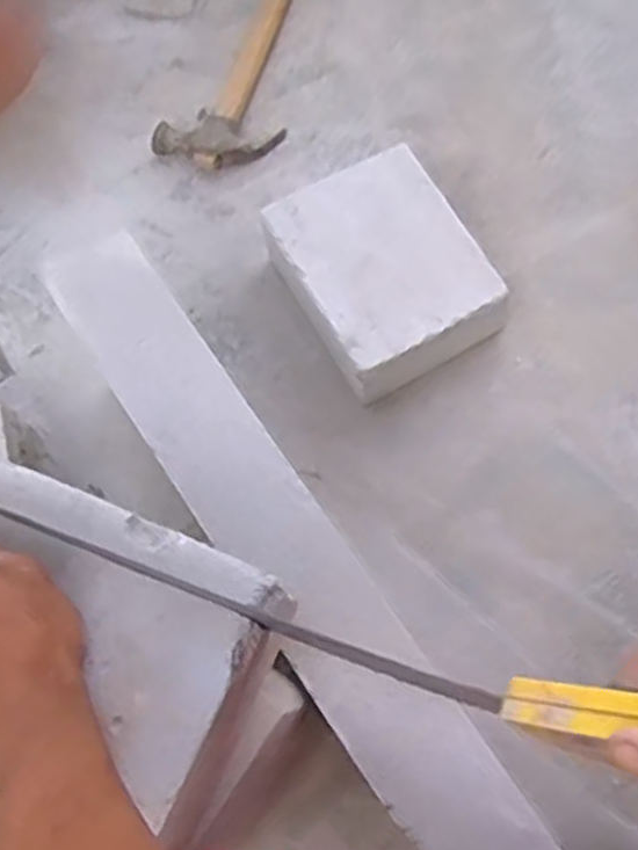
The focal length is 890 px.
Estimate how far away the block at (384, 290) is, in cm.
84.7
